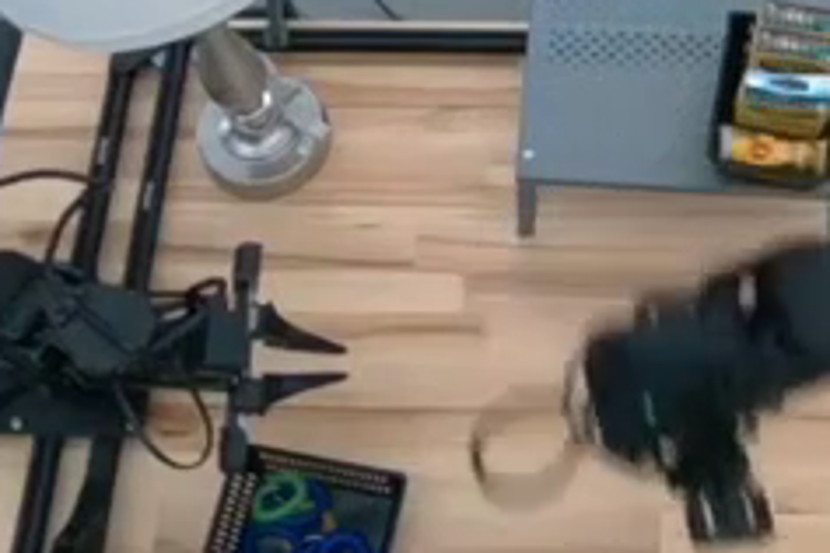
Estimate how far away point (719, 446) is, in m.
0.74
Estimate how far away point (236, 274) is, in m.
0.89
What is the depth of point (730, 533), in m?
0.70
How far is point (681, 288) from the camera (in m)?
0.79
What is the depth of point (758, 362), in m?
0.62
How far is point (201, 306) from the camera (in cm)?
83.3
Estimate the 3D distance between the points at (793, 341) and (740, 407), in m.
0.10
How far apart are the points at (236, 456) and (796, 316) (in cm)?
47.1
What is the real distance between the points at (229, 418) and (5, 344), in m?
0.17
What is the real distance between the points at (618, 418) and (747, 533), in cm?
11.1
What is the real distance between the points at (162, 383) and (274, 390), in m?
0.09
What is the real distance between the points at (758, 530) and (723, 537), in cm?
2.5
